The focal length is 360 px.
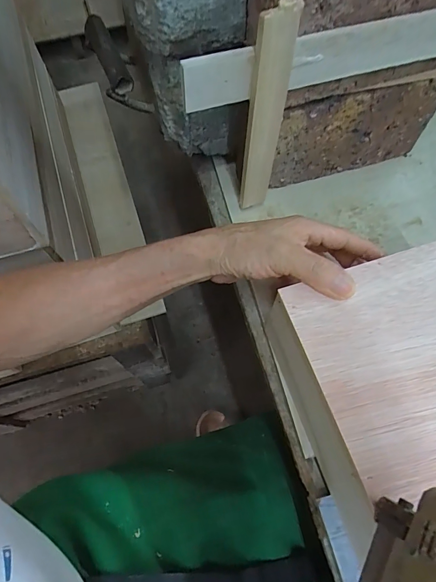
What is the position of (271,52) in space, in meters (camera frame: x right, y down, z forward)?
(0.035, -0.157, 0.245)

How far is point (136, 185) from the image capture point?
1254 millimetres

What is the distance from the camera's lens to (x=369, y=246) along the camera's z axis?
0.993 ft

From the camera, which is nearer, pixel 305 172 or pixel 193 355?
pixel 305 172

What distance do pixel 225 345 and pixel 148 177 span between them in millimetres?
628

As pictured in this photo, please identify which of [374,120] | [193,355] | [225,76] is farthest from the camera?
[193,355]

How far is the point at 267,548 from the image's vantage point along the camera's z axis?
338 millimetres

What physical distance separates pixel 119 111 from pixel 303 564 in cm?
130.1

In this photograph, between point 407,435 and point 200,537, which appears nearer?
point 407,435

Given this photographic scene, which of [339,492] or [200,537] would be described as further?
[200,537]

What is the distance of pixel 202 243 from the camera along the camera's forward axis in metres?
0.29

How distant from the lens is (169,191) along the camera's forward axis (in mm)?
1239

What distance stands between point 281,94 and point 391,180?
212mm

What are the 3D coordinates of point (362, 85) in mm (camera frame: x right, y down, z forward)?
(128, -181, 328)

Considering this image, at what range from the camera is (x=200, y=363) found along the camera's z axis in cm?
99.1

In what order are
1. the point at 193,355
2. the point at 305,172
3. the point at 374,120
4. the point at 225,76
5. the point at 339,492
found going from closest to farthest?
the point at 225,76 < the point at 339,492 < the point at 374,120 < the point at 305,172 < the point at 193,355

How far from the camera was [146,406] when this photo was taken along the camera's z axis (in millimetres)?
953

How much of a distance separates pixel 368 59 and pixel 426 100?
0.12 metres

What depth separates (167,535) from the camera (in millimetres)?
321

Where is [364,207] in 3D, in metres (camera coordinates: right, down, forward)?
(0.163, -0.093, 0.409)

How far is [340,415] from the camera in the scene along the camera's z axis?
0.761 ft

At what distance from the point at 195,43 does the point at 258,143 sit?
91 mm

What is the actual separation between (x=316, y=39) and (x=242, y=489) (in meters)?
0.39
